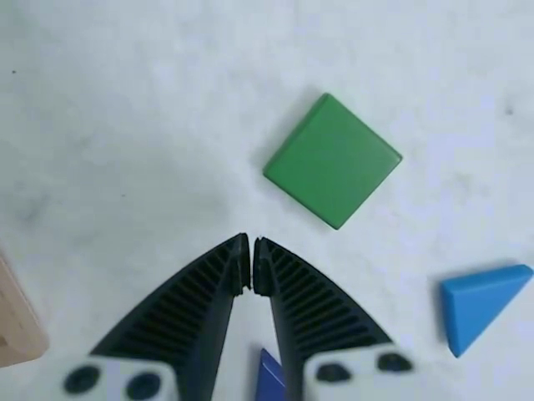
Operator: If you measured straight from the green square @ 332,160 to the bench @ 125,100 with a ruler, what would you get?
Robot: 7.9 centimetres
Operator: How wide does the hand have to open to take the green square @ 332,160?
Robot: 3.6 centimetres
